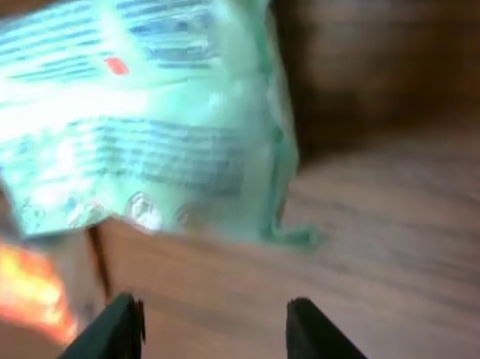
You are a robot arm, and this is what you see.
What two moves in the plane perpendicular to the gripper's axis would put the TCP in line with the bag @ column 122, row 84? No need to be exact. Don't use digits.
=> Two centimetres left / five centimetres up.
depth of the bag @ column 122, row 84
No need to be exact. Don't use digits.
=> Ten centimetres.
